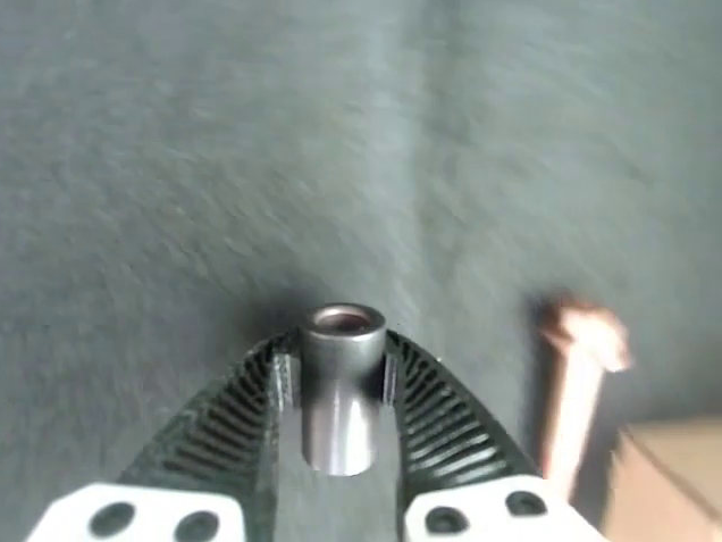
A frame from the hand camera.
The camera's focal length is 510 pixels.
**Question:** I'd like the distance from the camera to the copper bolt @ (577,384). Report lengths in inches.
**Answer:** 6.9

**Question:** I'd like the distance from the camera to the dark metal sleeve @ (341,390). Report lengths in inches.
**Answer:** 4.8

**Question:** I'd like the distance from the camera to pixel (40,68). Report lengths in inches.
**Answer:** 4.7

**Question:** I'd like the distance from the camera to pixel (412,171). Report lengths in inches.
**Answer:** 5.6

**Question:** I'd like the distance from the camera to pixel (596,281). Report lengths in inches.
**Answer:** 6.5

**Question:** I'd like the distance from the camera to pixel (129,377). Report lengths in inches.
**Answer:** 5.8

